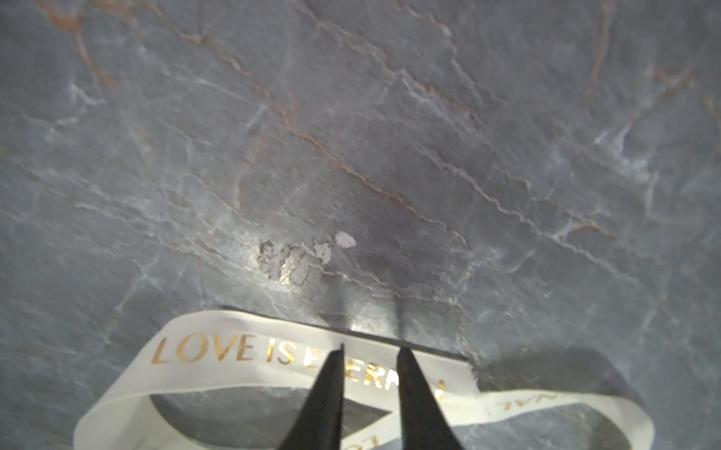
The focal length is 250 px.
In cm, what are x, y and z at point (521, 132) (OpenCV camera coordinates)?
(5.2, -2.7, 8.3)

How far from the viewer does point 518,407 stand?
11.3 cm

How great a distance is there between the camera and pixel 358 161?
0.086 metres

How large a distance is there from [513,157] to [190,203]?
114mm

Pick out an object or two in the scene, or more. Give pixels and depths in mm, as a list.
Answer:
- ribbon (234, 351): 103 mm

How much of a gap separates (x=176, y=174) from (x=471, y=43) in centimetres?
10.5

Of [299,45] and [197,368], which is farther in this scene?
[197,368]

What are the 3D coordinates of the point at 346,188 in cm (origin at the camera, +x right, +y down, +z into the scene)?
(-0.6, -1.1, 8.9)

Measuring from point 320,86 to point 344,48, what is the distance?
1.2cm

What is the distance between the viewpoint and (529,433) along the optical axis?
119mm

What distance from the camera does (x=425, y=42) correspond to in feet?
0.252

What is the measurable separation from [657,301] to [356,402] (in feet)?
0.425

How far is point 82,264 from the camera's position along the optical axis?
9.7 centimetres

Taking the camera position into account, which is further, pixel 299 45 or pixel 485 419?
pixel 485 419

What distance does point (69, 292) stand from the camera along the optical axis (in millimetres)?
101

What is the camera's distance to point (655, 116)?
82 millimetres

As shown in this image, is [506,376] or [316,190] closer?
[316,190]

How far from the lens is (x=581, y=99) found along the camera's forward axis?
0.081 m
